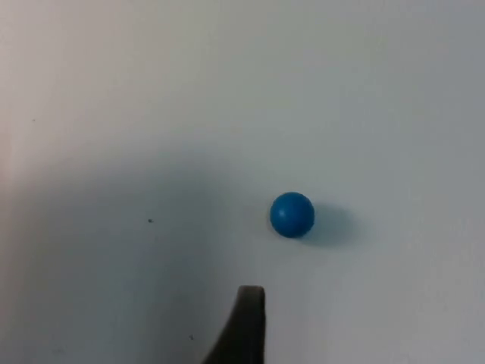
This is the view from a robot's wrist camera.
1. Quick one: is the blue ball at 292,212 under 53 mm wide?
Yep
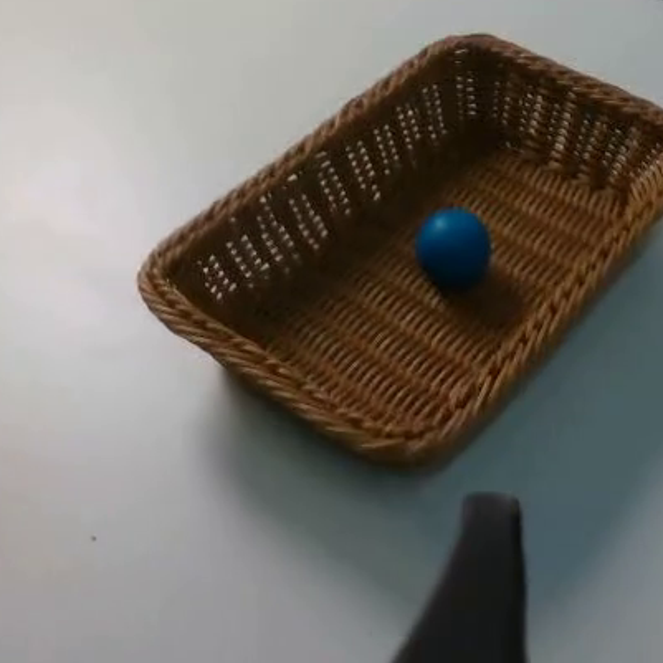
2. Quick one: is the small blue ball at 453,245 under 30 mm wide?
Nope
